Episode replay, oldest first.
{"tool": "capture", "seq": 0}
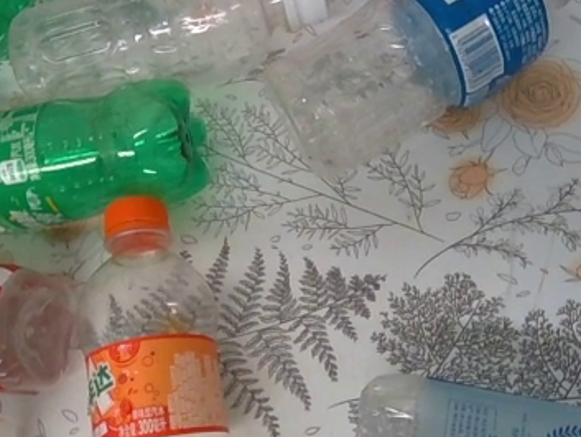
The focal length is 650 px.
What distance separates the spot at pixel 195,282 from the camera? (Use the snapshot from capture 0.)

Approx. 11.7 in

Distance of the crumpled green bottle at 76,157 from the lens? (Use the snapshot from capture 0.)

Approx. 11.8 in

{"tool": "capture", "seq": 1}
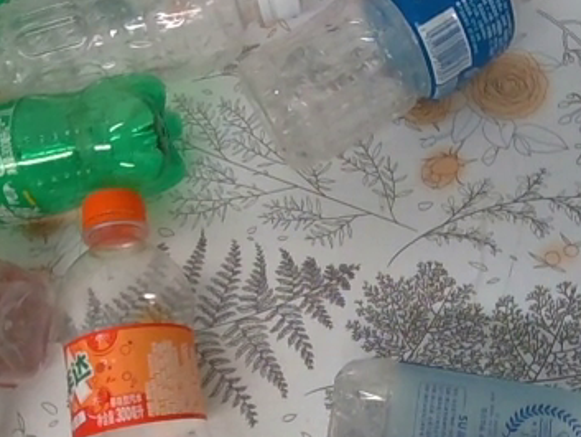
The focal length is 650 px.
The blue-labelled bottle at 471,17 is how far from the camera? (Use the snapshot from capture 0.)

Approx. 11.0 in

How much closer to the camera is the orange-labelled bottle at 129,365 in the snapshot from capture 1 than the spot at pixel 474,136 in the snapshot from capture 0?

2.7 in

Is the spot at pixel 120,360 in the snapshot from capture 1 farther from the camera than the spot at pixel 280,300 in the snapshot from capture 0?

No

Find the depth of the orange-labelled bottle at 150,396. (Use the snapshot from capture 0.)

Approx. 9.9 in

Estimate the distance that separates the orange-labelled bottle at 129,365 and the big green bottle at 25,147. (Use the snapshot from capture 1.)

Approx. 4.7 in

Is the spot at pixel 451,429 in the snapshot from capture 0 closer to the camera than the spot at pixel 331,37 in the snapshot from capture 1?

Yes

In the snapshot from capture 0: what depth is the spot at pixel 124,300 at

Approx. 11.0 in

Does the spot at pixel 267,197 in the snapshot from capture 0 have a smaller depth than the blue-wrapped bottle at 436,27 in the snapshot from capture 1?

No

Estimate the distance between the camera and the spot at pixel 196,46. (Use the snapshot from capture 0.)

Approx. 13.0 in

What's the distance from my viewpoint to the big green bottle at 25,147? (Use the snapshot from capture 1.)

Approx. 12.0 in

